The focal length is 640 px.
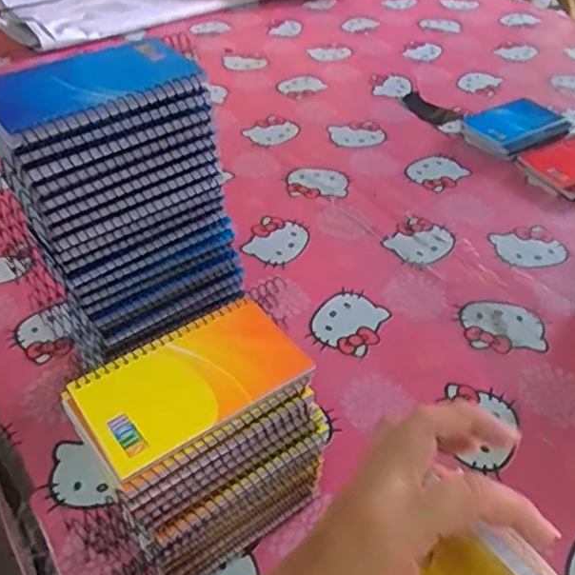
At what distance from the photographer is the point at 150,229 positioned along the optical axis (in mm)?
477

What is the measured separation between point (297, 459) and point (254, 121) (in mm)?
650

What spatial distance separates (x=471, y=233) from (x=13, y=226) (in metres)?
0.521

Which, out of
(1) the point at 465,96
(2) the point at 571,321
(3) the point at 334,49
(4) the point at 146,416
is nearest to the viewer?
(4) the point at 146,416

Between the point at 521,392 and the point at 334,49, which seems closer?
the point at 521,392

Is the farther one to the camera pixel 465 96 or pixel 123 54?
pixel 465 96

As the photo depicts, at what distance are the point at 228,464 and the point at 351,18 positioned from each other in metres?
1.133

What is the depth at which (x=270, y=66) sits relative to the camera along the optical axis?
111.5 centimetres

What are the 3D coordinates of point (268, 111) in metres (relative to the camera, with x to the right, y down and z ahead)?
(-0.028, -0.271, 0.994)

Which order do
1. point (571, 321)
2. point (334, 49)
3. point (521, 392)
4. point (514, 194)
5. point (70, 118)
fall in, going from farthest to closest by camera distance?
point (334, 49) > point (514, 194) > point (571, 321) > point (521, 392) > point (70, 118)

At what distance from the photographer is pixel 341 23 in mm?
1289

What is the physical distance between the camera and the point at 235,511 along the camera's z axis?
17.03 inches

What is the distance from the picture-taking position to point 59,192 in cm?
41.2

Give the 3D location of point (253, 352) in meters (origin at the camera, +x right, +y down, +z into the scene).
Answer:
(-0.023, 0.045, 0.449)

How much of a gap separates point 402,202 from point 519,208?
0.474 feet

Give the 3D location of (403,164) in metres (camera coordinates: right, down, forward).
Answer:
(0.158, -0.168, 0.870)

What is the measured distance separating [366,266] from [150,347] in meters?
0.350

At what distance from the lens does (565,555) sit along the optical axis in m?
0.465

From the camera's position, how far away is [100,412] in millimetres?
409

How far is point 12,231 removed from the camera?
41.0 cm

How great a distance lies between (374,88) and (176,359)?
0.753 m

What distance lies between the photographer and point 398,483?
0.864 ft

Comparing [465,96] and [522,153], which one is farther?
[465,96]
